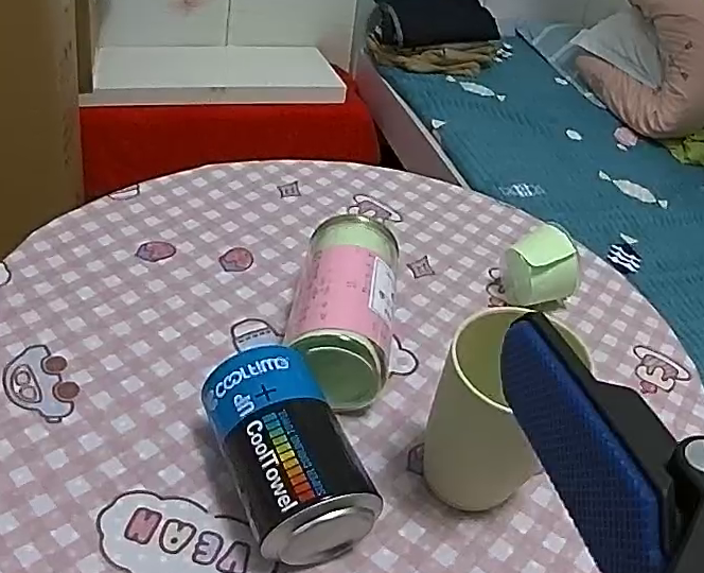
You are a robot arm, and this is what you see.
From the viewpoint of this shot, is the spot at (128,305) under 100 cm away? Yep
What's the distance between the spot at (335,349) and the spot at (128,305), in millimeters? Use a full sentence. In the real scene, the spot at (335,349) and the spot at (128,305) are separated by 176 mm, point to point.
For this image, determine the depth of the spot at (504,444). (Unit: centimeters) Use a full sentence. From where the picture was taken, the spot at (504,444) is about 32.5 cm away.
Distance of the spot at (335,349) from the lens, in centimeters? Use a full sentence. The spot at (335,349) is at a depth of 39.6 cm.
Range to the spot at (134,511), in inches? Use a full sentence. The spot at (134,511) has a depth from the camera of 13.6 in.
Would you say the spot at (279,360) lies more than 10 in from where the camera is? Yep
